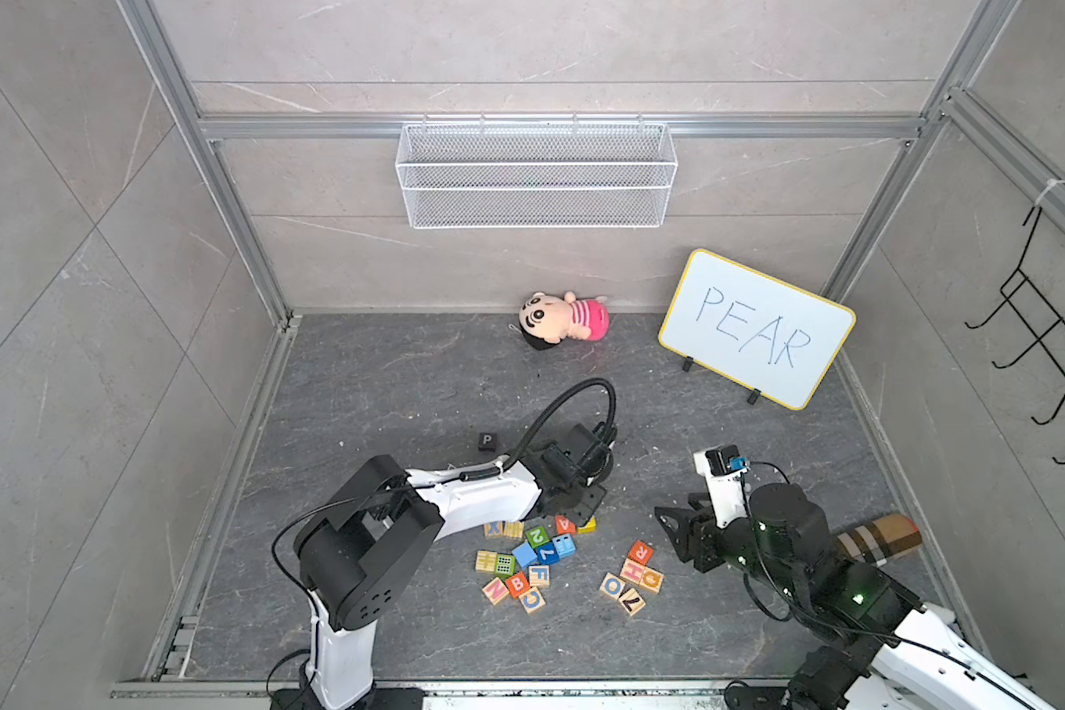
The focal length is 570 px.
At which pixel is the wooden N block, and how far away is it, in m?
(497, 590), 0.849 m
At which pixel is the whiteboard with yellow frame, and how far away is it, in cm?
(779, 339), 102.5 cm
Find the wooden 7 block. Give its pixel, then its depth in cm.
(631, 601), 83.7 cm
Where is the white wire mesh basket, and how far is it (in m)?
(610, 183), 0.955 m
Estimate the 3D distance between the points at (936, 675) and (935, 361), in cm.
63.5
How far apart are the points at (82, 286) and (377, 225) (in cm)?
49.3
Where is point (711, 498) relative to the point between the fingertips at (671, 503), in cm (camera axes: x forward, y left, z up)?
-9.5, -2.5, 3.0
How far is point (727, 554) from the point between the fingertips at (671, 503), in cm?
12.0
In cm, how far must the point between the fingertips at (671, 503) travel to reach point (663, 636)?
20.7
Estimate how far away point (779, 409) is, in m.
1.07
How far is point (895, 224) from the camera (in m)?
1.07
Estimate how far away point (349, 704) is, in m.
0.64
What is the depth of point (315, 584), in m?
0.51
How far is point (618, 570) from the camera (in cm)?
87.4
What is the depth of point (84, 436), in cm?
73.2
